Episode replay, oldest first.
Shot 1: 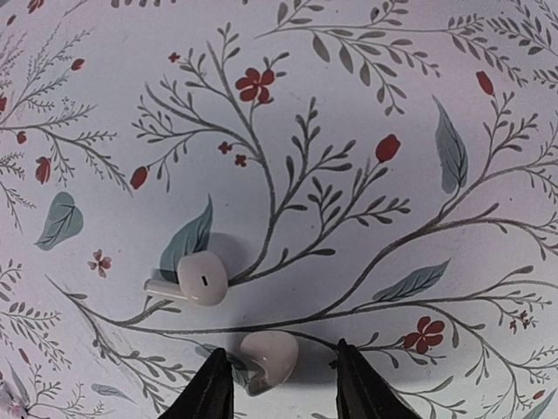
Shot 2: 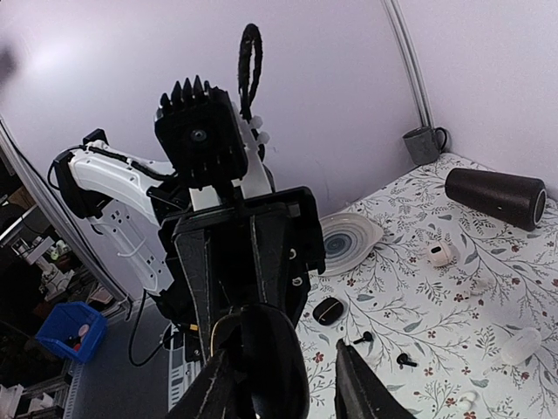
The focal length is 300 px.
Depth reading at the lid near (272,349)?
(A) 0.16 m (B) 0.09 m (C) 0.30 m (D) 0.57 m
B
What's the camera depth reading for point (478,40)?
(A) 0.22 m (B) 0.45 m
B
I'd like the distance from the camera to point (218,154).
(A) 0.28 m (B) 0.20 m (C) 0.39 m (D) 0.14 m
D
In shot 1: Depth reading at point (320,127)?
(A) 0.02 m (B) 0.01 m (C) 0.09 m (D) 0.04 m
C
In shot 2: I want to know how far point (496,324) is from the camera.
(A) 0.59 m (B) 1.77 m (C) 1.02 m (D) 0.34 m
D
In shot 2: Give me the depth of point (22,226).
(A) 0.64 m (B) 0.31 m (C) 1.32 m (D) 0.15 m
A
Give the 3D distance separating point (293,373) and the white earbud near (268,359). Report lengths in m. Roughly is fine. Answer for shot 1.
0.01 m
